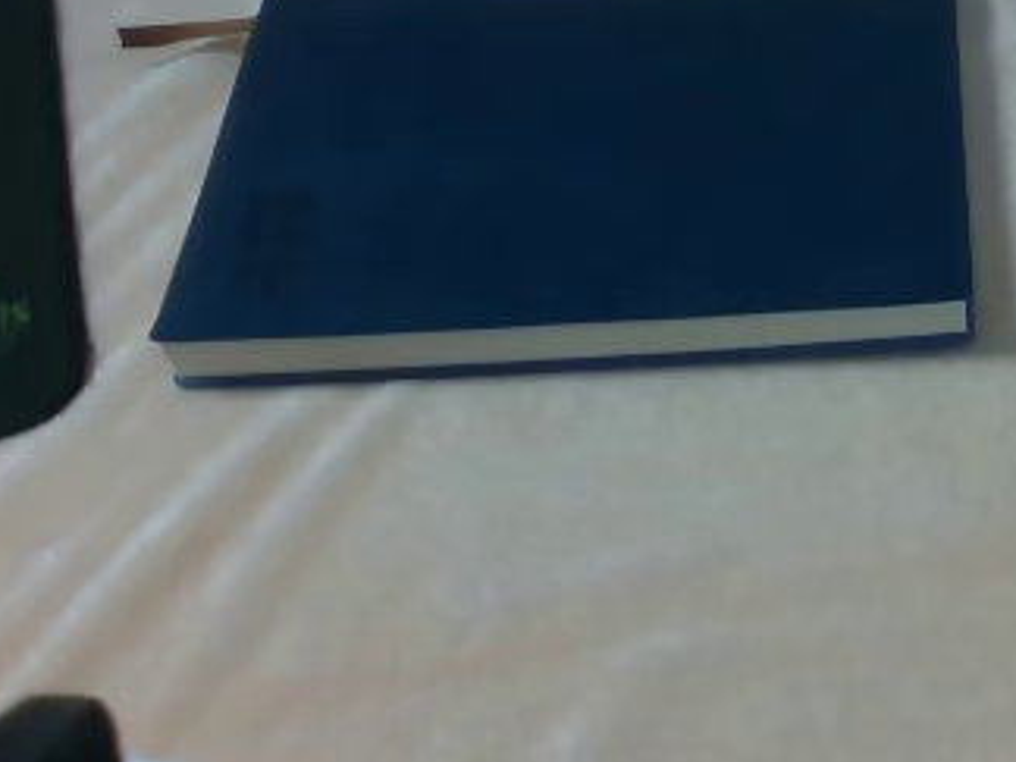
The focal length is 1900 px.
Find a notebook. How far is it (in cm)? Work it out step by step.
Location: (644, 161)
Edges: (206, 185), (961, 143)
Size in the image = √((961 − 206)² + (185 − 143)²) = 756 px
Physical size ≈ 20.8 cm
Distance = focal length × physical size ÷ size in the image = 1900 × 20.8 ÷ 756 = 52.3 cm
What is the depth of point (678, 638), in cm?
43.2
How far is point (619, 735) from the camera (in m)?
0.416
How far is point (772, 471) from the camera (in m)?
0.464
